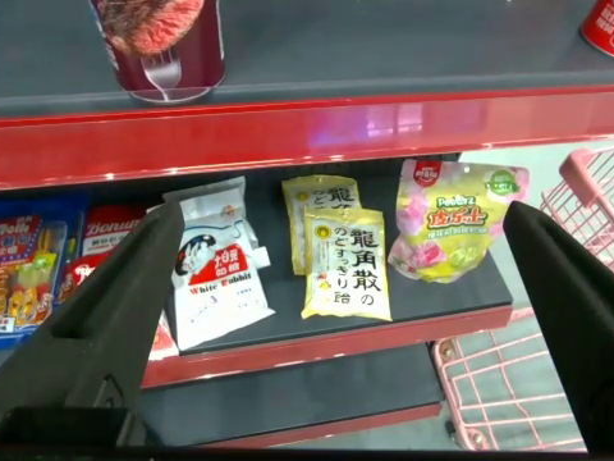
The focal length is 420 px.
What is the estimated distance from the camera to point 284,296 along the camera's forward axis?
639 mm

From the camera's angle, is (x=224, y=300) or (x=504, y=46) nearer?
(x=504, y=46)

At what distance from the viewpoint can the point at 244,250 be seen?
0.630m

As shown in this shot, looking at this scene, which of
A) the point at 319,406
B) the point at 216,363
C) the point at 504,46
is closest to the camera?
the point at 504,46

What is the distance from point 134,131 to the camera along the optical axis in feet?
0.808

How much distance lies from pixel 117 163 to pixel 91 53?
83mm

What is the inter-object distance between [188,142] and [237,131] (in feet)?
0.099

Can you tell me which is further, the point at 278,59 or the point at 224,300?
the point at 224,300

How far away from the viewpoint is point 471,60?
29.6 centimetres

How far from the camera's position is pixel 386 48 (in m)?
0.299

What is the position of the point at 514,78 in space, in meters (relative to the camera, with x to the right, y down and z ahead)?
(0.143, -0.104, 0.288)

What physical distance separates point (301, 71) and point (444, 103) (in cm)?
9.7

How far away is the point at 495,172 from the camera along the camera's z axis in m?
0.564

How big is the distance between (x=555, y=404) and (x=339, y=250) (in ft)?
2.525

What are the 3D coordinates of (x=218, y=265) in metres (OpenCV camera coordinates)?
(-0.130, 0.052, 0.618)

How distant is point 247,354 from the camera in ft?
1.969

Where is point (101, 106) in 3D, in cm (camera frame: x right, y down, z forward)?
(-11.8, -7.1, 24.3)

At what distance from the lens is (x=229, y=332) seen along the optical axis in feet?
1.959

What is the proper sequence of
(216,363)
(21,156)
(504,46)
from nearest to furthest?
(21,156)
(504,46)
(216,363)

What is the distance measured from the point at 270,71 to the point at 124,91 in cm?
8.9

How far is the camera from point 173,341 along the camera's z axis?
587 mm

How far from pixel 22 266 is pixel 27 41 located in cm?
43.4

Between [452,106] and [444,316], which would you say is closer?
[452,106]
